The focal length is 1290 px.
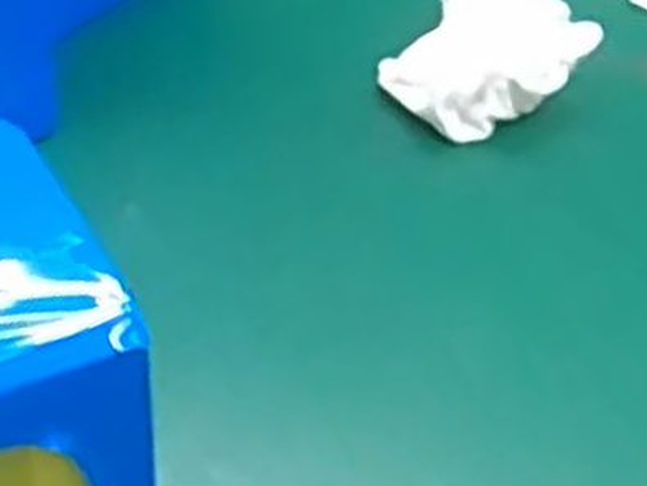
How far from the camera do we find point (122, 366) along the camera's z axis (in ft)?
0.796

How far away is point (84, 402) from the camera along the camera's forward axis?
0.794 feet

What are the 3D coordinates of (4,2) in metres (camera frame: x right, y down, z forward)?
(-0.127, -0.095, 0.516)

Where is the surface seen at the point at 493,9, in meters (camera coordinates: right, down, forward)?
(0.069, -0.095, 0.527)

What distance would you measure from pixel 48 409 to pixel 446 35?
32.0cm

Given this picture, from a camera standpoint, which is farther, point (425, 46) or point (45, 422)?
point (425, 46)

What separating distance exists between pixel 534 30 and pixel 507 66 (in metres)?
0.023

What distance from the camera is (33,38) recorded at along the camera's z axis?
0.534 m

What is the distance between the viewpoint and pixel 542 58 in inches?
19.88

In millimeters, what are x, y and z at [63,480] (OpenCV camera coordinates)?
(-51, 47, 253)

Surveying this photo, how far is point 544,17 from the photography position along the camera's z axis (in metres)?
0.521

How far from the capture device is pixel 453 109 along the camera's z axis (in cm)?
50.4

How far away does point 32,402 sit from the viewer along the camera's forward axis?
0.771ft

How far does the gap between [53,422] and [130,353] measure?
1.9cm

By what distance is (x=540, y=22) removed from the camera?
0.518 m

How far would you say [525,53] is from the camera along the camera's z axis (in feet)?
1.656

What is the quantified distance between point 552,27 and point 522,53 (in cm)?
2.3
